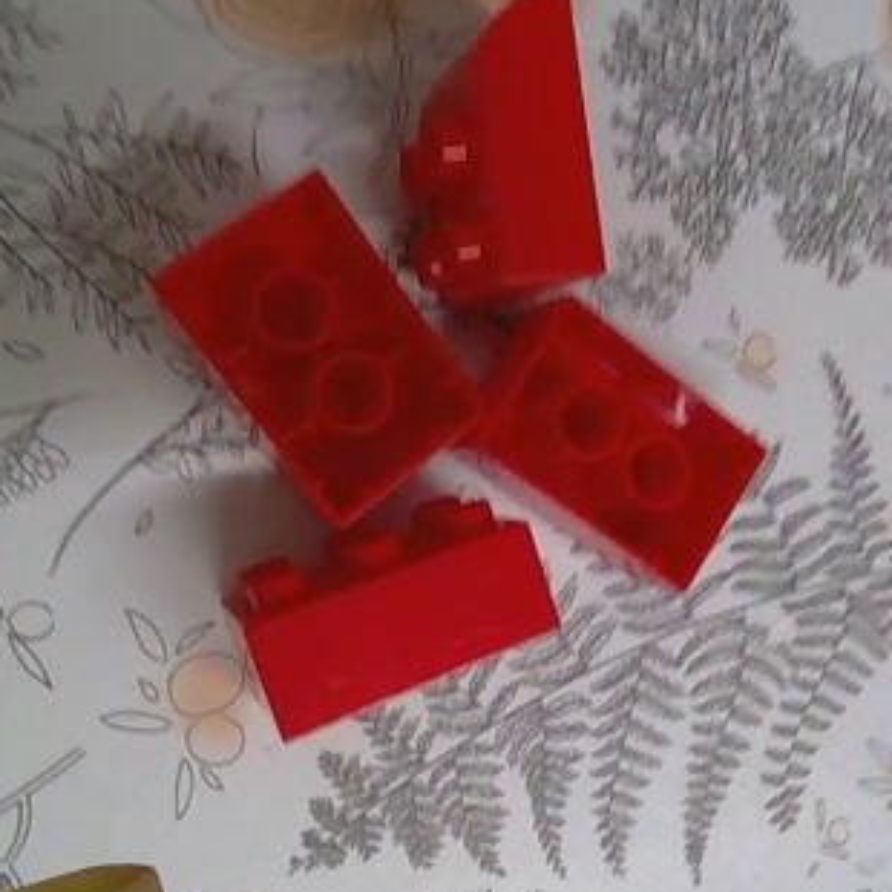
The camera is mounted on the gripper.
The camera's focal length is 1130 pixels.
the red lego at (x=289, y=303) real width: 0.031 m.
object length the red lego at (x=289, y=303): 0.047 m.
camera range to the red lego at (x=289, y=303): 0.176 m.
